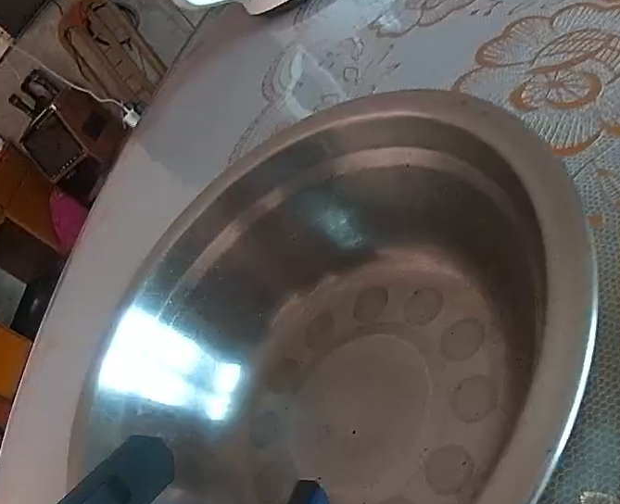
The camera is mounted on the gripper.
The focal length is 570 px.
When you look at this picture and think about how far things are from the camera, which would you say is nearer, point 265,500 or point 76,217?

Point 265,500

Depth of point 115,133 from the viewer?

2.35 meters

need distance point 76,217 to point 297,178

2.60 meters

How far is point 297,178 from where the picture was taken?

0.19 meters

